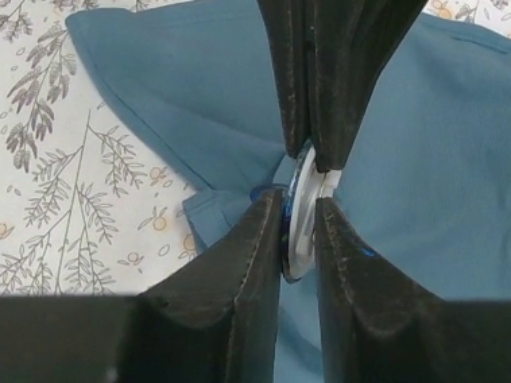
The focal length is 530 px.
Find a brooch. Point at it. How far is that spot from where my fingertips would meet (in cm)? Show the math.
Where the fingertips would meet: at (297, 206), depth ≈ 14.9 cm
Brooch: at (304, 198), depth ≈ 13.7 cm
Forward = object depth - fingertip depth = 13.7 - 14.9 = -1.2 cm
Right of the fingertips ≈ 0.2 cm
Down from the fingertips ≈ -0.3 cm
Straight-line distance = sqrt(forward^2 + right^2 + down^2) = sqrt((-1.2)^2 + 0.2^2 + (-0.3)^2) = 1.3 cm
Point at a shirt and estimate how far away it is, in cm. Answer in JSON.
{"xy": [461, 138], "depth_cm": 39.2}
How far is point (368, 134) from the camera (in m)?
0.383
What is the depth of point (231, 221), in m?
0.324
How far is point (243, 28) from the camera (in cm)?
39.5
